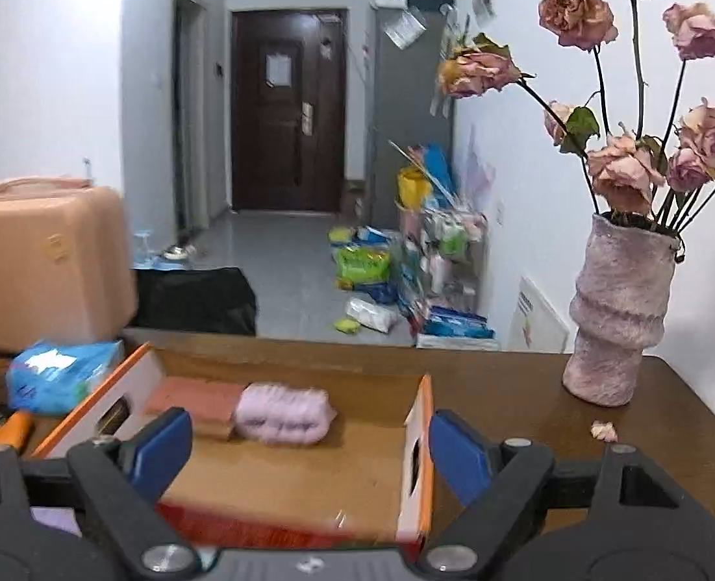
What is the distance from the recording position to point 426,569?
5.6 cm

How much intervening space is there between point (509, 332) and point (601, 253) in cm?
118.9

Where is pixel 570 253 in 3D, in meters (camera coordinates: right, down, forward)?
(0.569, -0.100, 1.200)

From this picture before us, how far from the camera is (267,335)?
7.908 feet

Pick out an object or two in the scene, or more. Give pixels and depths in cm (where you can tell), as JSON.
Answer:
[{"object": "fluffy pink cloth", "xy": [283, 413], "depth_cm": 48.0}, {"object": "blue tissue pack", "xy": [61, 374], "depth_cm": 48.0}, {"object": "reddish-brown sponge", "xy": [197, 398], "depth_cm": 50.0}, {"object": "open orange-edged cardboard box", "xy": [419, 452]}]

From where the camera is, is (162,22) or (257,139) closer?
(162,22)

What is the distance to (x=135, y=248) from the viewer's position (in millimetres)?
2834

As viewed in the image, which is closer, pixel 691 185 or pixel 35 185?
pixel 691 185

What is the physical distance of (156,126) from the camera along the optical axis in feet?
9.812

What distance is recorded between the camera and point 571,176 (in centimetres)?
119.5

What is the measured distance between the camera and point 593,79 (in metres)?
0.996

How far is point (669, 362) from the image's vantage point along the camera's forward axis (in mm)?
697

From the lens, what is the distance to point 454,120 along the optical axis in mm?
2814

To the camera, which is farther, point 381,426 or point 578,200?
point 578,200

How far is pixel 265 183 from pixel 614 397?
14.735ft

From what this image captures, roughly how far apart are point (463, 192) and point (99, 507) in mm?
2619

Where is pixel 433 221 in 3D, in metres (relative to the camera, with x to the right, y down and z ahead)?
(0.333, -0.299, 2.082)

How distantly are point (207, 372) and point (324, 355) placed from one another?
189 mm
